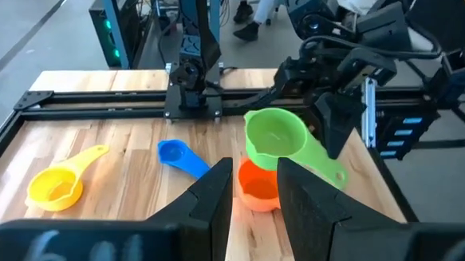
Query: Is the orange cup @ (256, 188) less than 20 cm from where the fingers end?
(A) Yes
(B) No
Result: (B) No
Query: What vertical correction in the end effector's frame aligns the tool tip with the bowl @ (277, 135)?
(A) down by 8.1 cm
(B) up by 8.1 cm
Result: (A) down by 8.1 cm
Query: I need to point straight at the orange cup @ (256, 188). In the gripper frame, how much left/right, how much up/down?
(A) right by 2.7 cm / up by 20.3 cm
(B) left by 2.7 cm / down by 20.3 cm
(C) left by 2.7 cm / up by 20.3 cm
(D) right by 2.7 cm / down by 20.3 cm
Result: (D) right by 2.7 cm / down by 20.3 cm
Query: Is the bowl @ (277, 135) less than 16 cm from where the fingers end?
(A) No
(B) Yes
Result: (A) No
